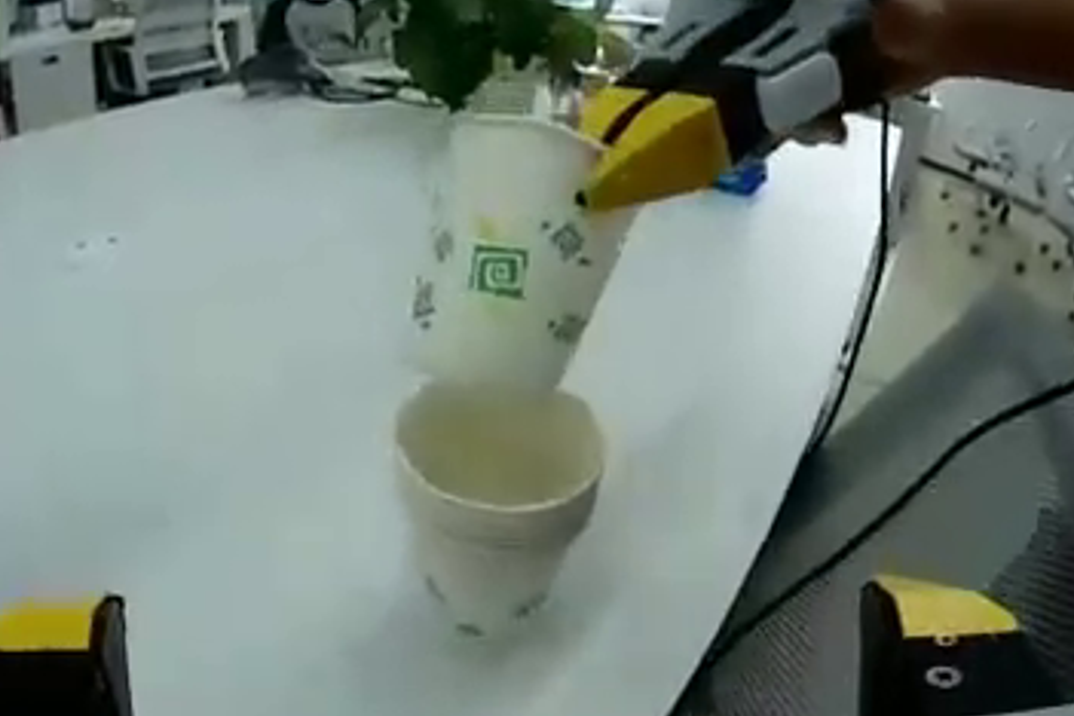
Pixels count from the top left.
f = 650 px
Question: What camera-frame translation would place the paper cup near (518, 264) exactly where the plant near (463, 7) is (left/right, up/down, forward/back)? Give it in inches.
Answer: 1.6 in to the left, 14.3 in up, 23.0 in forward

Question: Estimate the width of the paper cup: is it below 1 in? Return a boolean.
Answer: false

